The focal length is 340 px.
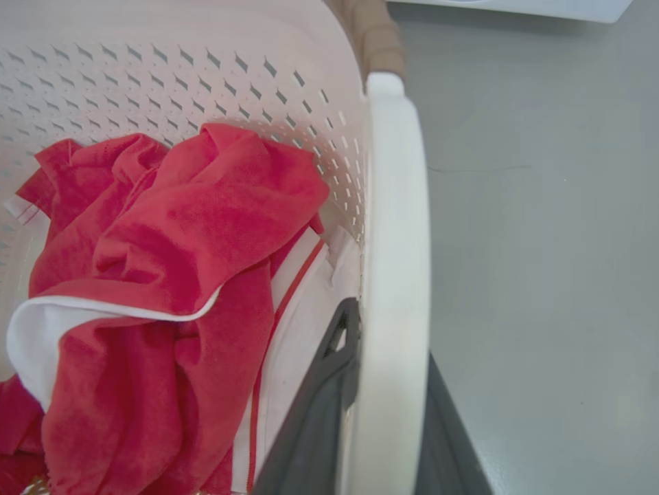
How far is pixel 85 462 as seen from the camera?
137mm

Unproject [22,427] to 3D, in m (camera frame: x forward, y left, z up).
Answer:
(0.157, 0.135, -0.080)

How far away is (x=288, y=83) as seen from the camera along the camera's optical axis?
0.14m

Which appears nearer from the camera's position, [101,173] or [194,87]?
[194,87]

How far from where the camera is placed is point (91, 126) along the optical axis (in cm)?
19.6

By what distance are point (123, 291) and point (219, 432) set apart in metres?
0.07

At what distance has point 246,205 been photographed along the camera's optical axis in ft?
0.46

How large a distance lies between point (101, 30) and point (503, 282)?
0.23m

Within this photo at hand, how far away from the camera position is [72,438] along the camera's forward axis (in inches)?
5.29

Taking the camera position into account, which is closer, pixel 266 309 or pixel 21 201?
pixel 266 309

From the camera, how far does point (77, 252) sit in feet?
0.69

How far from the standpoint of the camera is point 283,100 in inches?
5.71

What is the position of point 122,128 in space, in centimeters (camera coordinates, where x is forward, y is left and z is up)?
(19.3, 11.1, 6.4)

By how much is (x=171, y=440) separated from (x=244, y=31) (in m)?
0.16

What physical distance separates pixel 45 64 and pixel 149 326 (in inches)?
5.12

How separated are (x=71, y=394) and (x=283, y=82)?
14.2 centimetres

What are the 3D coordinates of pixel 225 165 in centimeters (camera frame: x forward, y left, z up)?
(14.4, 4.2, 3.3)

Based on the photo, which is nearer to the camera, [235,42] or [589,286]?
[235,42]

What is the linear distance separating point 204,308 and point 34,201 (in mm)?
178

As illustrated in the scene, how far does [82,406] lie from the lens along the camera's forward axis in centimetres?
13.3

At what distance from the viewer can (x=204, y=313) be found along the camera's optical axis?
0.14 metres
